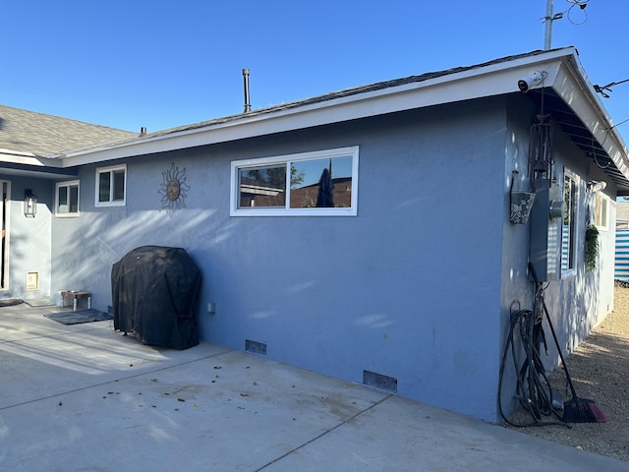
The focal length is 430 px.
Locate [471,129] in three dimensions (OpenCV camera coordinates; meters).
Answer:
(1.42, -0.97, 3.91)

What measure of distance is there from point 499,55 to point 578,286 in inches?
177

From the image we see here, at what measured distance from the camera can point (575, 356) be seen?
6.36 m

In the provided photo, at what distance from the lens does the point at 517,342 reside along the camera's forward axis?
4.15 metres

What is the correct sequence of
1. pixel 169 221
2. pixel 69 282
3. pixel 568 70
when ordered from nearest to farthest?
pixel 568 70
pixel 169 221
pixel 69 282

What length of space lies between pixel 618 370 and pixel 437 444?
12.6ft

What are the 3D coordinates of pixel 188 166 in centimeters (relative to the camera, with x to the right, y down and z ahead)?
(-191, -105, 653)

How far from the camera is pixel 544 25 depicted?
6.01m

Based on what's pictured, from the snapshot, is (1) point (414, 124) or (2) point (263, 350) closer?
(1) point (414, 124)

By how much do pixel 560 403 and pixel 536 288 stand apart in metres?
1.14

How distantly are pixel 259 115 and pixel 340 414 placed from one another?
336cm

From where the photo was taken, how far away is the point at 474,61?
4148 mm

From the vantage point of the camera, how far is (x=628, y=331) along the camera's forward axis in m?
8.26

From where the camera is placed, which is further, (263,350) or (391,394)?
(263,350)

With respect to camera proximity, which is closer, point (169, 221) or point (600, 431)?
point (600, 431)

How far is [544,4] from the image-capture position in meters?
6.22

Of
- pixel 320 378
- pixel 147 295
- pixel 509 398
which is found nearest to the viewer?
pixel 509 398

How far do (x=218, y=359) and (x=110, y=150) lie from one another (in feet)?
13.5

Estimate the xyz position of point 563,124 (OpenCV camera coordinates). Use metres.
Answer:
(2.79, -1.25, 4.84)

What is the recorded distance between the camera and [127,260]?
249 inches

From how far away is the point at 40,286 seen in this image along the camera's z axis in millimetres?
9266

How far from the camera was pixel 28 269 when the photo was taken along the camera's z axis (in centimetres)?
907

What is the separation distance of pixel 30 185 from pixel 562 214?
9736 mm
